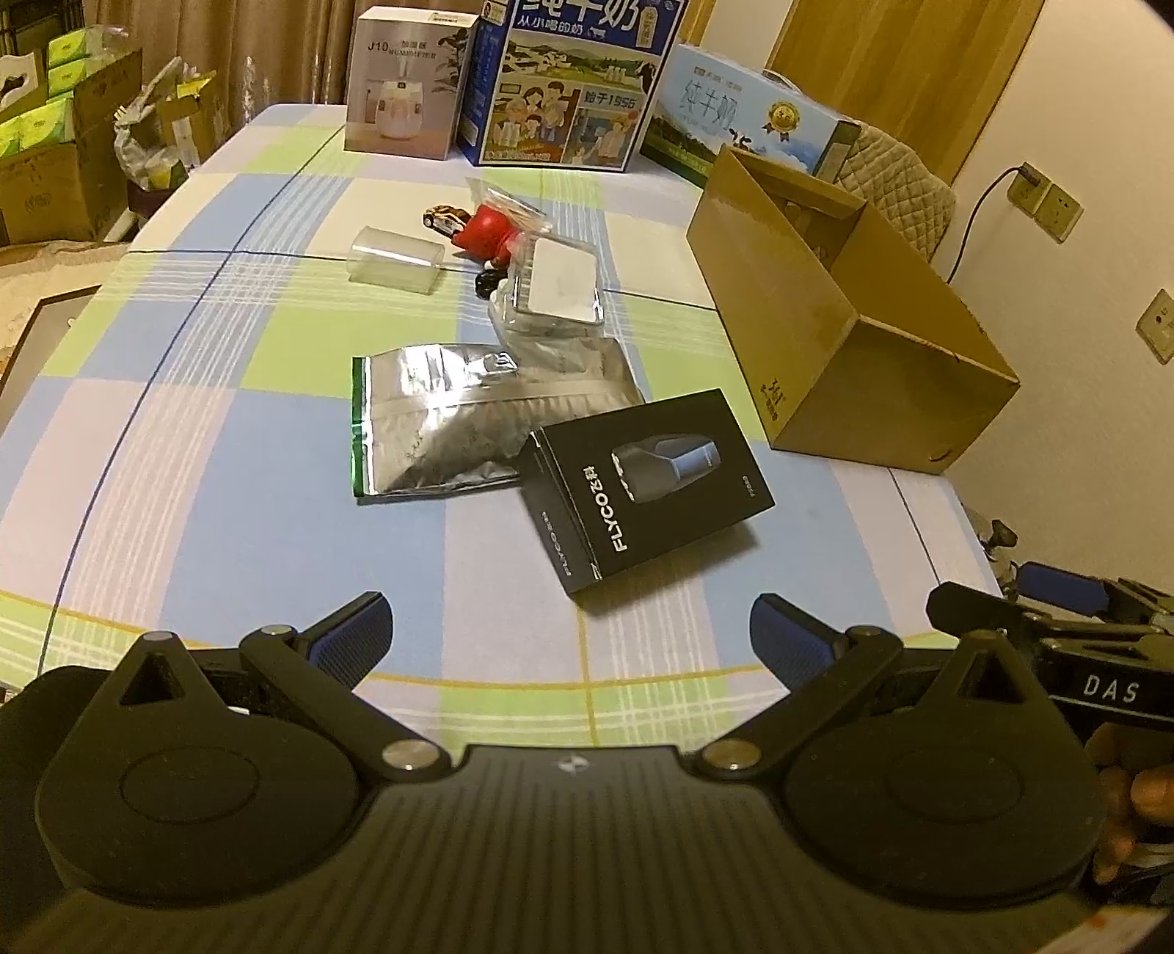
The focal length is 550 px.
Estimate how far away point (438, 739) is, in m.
0.221
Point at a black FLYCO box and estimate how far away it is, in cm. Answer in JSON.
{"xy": [650, 487], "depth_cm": 27.5}
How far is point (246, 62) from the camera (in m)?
1.086
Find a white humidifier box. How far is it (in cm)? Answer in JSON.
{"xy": [408, 80], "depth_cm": 49.8}
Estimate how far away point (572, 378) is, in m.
0.321
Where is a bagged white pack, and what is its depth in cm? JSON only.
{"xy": [560, 287], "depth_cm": 37.2}
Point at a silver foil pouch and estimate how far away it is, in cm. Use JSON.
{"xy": [439, 425], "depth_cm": 29.0}
